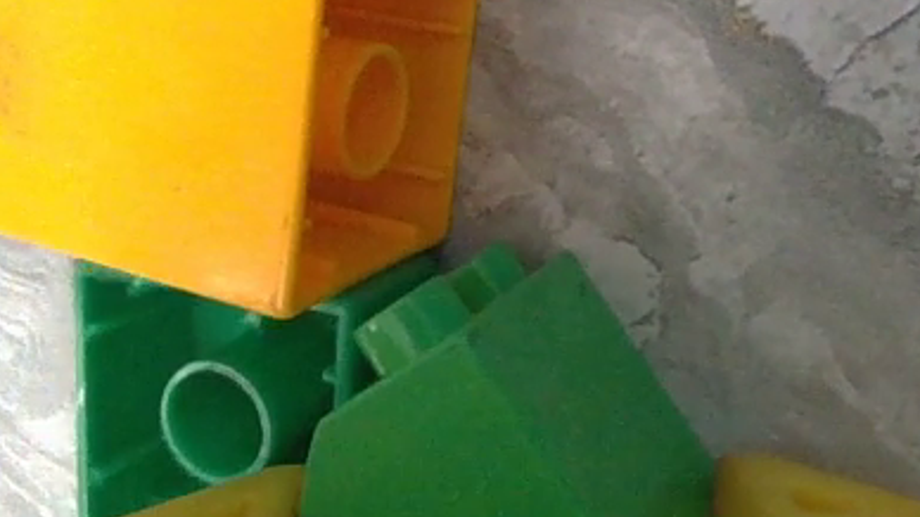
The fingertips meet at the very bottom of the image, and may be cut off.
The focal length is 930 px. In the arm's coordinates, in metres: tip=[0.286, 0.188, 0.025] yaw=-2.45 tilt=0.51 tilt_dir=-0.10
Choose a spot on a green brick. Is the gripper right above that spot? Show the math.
Green brick: at (506, 503)
Spot straight below the gripper: (523, 505)
Offset right in the picture ≈ 0.006 m
Offset up in the picture ≈ 0.008 m
Picture right, in the arm's axes = (cos(yaw), sin(yaw)) = (cos(-2.45), sin(-2.45)) = (-0.770, -0.638)
Picture up, in the arm's axes = (-sin(yaw), cos(yaw)) = (0.638, -0.770)
Move = offset right × picture right + offset up × picture up = 0.006 × (-0.770, -0.638) + 0.008 × (0.638, -0.770) = (0.000, -0.010) m
Goal = tip + move = (0.286, 0.188) + (0.000, -0.010) = (0.286, 0.178) m
Distance to move = √(0.000² + (-0.010)²) = 0.010 m
Lined up (within 0.02 m)? 0.010 < 0.02, so yes
